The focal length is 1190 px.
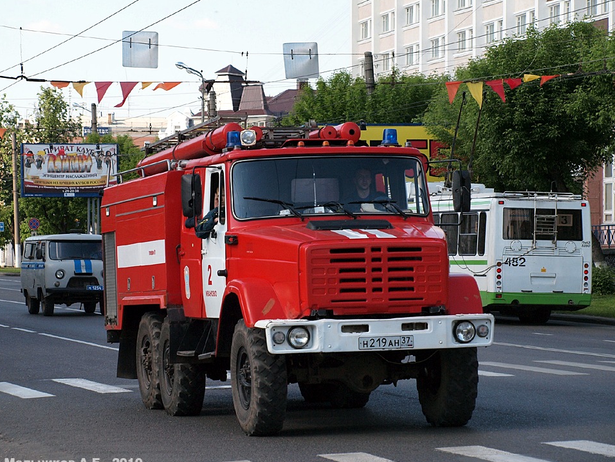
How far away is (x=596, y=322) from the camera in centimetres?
2777

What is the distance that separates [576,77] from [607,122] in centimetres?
182

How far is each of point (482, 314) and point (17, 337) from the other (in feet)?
51.8

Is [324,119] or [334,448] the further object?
[324,119]

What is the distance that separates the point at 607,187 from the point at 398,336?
51040 millimetres

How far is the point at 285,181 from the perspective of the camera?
409 inches

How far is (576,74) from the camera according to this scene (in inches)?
1048

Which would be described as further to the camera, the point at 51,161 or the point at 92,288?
the point at 51,161

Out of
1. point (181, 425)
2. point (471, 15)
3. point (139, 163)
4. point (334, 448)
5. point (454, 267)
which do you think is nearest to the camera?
point (334, 448)

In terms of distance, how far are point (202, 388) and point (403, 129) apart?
3926cm

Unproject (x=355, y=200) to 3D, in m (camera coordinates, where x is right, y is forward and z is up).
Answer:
(0.41, 10.34, 0.26)

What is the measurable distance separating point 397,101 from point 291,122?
7.07m

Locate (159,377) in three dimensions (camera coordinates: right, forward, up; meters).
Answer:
(-1.47, 11.87, -1.46)

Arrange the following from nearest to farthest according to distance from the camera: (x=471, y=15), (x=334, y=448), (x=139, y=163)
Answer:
(x=334, y=448) → (x=139, y=163) → (x=471, y=15)

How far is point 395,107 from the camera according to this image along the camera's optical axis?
61.1 metres

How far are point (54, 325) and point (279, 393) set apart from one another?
61.7ft

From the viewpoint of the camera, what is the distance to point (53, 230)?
78055mm

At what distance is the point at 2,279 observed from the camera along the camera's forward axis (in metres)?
67.0

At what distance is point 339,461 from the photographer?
27.9ft

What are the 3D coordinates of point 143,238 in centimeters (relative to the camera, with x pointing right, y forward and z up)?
(-170, 1238, -8)

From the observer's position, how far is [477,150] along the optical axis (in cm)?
3769

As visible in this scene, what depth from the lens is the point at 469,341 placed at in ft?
31.4

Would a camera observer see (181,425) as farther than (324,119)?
No
